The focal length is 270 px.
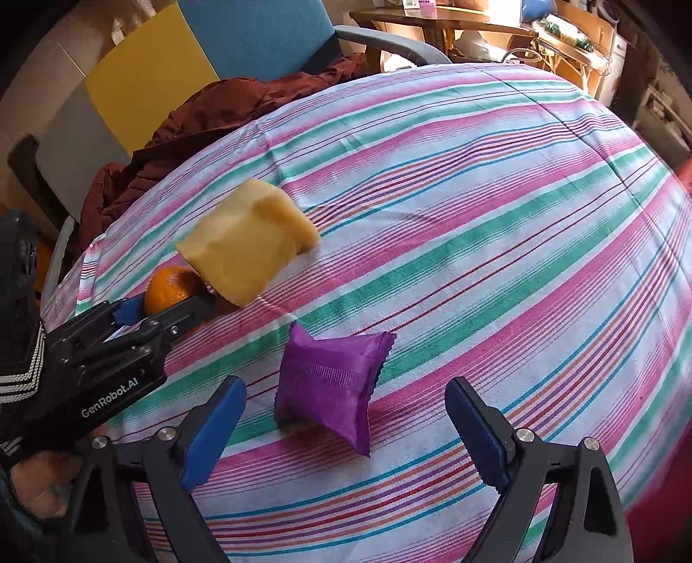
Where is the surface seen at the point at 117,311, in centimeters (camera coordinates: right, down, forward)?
(-16.2, 0.6, 13.8)

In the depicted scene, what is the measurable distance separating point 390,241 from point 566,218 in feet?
0.468

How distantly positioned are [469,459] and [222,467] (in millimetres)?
145

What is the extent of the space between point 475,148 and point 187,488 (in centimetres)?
27.0

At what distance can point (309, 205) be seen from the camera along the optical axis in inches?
7.55

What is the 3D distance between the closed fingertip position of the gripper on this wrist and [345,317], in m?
0.038

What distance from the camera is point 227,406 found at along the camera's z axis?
91mm

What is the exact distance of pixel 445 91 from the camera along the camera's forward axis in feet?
0.726

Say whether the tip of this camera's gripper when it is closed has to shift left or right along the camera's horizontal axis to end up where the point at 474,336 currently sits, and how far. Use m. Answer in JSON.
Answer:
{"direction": "right", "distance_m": 0.070}

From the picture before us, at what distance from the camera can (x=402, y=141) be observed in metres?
0.196

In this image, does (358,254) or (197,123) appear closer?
(358,254)

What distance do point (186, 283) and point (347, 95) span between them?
27.6cm

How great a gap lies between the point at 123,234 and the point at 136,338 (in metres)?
0.270

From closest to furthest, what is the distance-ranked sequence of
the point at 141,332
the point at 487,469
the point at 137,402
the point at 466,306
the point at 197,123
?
the point at 487,469, the point at 141,332, the point at 466,306, the point at 137,402, the point at 197,123

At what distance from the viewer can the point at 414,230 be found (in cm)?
16.4

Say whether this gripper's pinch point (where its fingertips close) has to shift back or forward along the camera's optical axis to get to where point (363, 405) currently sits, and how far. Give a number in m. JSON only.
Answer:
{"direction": "back", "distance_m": 0.022}

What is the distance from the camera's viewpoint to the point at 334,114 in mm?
233

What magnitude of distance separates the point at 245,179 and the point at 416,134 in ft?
0.538

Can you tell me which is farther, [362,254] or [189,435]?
[362,254]

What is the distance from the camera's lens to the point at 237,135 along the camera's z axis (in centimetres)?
26.3

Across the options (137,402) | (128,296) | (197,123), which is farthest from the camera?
(197,123)

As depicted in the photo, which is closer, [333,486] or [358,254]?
[333,486]

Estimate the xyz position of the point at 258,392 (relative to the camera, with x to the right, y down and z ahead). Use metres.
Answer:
(-0.052, 0.053, 0.148)

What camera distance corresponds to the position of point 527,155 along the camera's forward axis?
16.9 cm

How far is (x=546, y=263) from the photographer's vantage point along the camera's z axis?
13.6 cm

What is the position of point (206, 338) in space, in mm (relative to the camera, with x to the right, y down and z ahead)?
(-99, 24, 170)

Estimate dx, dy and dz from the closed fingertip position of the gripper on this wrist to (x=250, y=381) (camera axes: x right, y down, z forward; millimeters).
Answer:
(-59, 11, 22)
